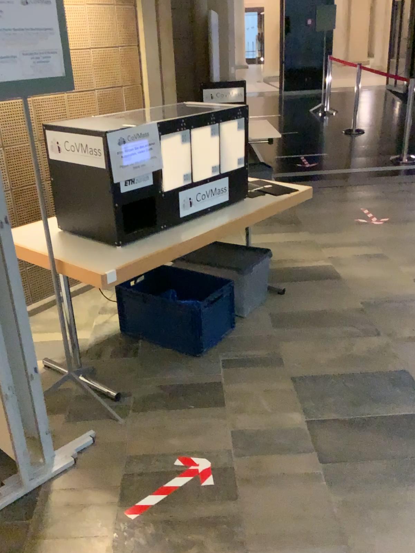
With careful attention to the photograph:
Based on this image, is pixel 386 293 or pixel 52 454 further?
pixel 386 293

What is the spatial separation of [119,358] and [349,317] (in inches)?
55.2

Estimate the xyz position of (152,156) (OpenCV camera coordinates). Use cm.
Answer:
(-25, -55, 254)

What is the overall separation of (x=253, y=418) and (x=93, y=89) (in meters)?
2.39

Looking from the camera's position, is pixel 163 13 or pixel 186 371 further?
pixel 163 13

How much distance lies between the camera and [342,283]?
3803mm

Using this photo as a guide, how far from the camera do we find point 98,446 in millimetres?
2346

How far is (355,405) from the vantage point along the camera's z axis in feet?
8.32

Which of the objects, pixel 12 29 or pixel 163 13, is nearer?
pixel 12 29

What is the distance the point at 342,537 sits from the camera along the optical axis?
1.86 metres

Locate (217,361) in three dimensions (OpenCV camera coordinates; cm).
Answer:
(5, 45, 295)

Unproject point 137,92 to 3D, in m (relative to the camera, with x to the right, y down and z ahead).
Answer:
(-0.51, -1.33, 3.97)

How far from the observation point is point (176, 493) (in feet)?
6.79

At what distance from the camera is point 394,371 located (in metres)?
2.77

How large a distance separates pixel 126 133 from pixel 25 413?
4.14 feet

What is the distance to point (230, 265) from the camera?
11.1ft

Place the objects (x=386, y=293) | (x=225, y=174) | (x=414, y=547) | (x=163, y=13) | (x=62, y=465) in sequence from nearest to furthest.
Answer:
(x=414, y=547), (x=62, y=465), (x=225, y=174), (x=386, y=293), (x=163, y=13)

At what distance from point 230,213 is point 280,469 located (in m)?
1.35

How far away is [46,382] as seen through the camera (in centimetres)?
277

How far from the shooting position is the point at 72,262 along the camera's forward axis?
7.91 feet

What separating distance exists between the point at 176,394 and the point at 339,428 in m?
0.78

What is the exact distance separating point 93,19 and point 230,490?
2966mm

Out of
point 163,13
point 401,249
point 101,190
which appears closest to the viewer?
point 101,190
